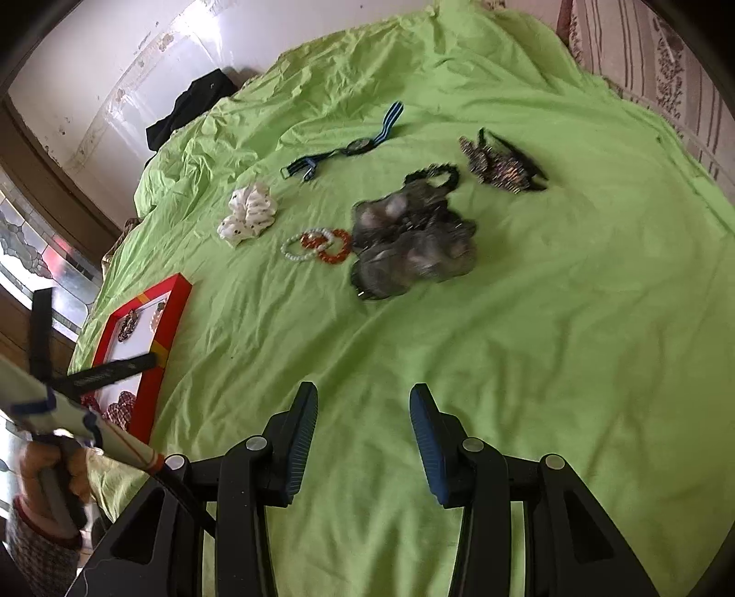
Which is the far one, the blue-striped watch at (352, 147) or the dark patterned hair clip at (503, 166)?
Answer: blue-striped watch
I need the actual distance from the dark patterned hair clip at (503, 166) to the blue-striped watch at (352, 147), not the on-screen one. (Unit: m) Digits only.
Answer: 0.252
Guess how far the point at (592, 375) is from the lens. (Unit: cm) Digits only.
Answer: 12.0
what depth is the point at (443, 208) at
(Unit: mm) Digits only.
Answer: 180
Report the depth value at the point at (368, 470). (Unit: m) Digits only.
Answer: 0.147
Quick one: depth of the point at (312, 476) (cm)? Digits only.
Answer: 15.7
